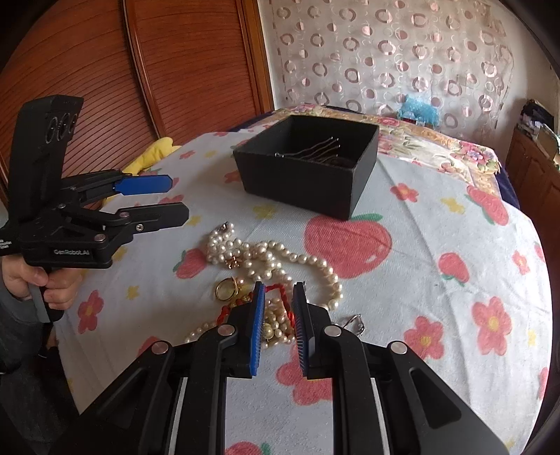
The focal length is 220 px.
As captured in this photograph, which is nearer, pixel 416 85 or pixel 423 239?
pixel 423 239

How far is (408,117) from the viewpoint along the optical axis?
140.1 cm

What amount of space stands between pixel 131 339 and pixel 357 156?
0.324 meters

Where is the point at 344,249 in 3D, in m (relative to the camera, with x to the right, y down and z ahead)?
(0.056, 0.011, 0.177)

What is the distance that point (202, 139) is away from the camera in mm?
434

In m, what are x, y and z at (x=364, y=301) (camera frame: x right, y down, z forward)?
(0.062, 0.048, 0.143)

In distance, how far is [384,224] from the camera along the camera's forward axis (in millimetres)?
189

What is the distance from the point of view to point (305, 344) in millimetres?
75

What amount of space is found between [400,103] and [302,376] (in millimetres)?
2137

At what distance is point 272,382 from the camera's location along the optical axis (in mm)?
115

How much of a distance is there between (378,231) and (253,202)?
0.442 feet

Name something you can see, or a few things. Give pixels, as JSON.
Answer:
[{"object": "red cord", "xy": [283, 300]}, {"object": "small gold ring", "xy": [226, 289]}]

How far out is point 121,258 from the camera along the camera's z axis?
210mm

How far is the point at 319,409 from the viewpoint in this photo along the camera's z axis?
3.86 inches

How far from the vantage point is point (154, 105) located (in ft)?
2.250

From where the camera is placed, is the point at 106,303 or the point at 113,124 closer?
the point at 106,303

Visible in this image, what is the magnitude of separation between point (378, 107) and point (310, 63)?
0.784 m

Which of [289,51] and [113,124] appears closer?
[113,124]
